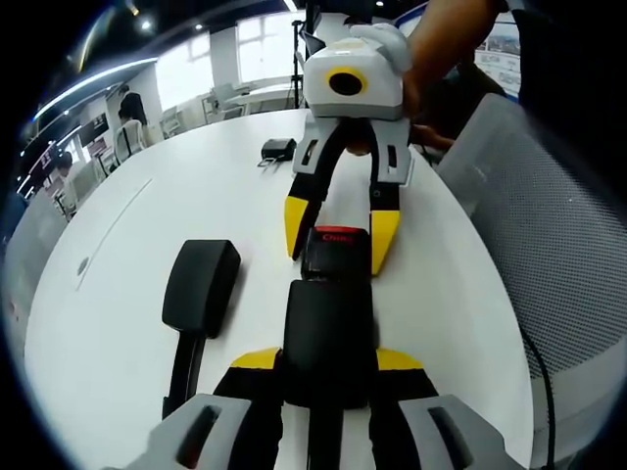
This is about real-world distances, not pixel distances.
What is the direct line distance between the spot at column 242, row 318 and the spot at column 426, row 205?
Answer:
8.8in
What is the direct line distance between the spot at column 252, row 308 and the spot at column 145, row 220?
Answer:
9.6in
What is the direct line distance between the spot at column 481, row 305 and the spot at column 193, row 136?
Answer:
31.5in
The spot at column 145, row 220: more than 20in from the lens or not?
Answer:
No
